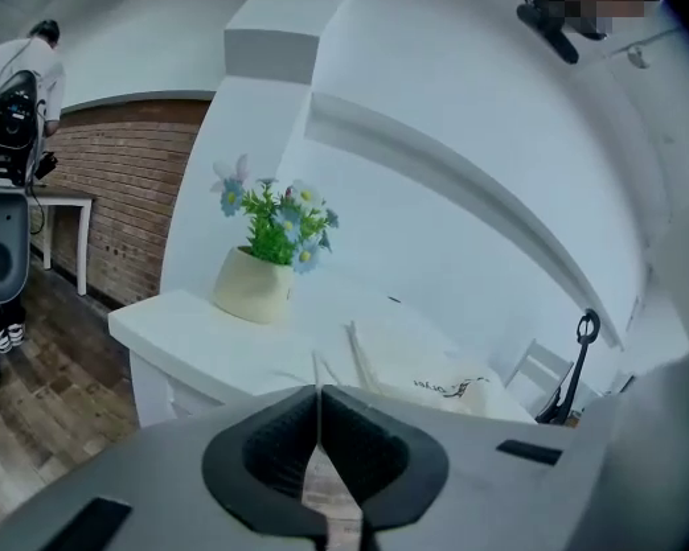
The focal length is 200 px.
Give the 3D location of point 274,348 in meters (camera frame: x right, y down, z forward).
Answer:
(-0.075, 0.079, 0.199)

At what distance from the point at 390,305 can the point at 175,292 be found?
66.7 cm

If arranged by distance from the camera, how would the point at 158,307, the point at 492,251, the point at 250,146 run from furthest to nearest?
the point at 492,251
the point at 250,146
the point at 158,307

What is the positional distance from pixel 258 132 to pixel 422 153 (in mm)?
817

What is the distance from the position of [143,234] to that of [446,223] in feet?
5.812

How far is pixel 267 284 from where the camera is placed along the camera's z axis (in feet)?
0.751

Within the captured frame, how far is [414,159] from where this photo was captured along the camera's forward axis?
3.231 feet

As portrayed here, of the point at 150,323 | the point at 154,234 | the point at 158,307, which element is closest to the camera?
the point at 150,323

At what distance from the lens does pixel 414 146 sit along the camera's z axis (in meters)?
0.934

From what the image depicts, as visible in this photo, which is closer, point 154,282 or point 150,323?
point 150,323

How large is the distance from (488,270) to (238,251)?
139.9 cm

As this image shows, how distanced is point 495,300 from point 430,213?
0.752m

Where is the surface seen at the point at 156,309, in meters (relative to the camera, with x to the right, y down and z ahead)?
(-0.198, 0.035, 0.156)

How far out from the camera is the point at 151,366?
12.1 centimetres

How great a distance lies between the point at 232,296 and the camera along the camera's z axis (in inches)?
8.58

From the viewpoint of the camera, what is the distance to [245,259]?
0.218 m

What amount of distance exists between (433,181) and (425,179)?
49mm

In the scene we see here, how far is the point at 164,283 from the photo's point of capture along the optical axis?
728mm

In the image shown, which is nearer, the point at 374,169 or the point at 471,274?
the point at 374,169

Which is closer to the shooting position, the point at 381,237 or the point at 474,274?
the point at 381,237

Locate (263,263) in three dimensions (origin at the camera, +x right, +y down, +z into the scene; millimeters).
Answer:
(-94, -15, 222)

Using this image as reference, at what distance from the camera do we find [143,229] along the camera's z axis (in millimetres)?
837

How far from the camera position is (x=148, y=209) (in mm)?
826
